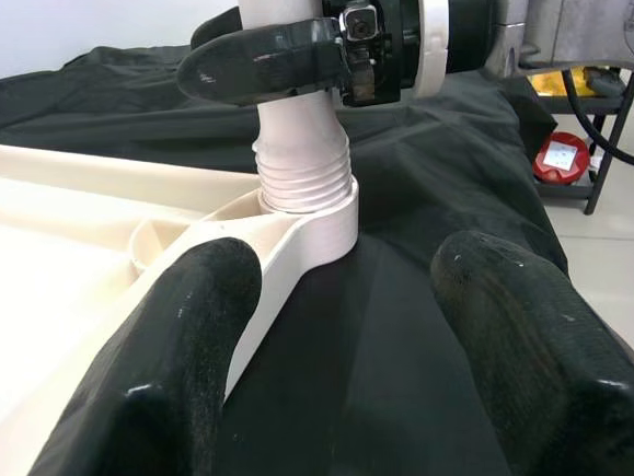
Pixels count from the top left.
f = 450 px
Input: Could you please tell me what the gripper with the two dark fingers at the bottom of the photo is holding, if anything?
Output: Nothing
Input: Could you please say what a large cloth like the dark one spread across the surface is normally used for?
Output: Covering a surface
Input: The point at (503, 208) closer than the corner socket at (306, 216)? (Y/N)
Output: N
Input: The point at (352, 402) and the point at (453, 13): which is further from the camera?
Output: The point at (352, 402)
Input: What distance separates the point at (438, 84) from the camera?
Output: 186 millimetres
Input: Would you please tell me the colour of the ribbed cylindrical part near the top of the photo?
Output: The ribbed cylindrical part is white.
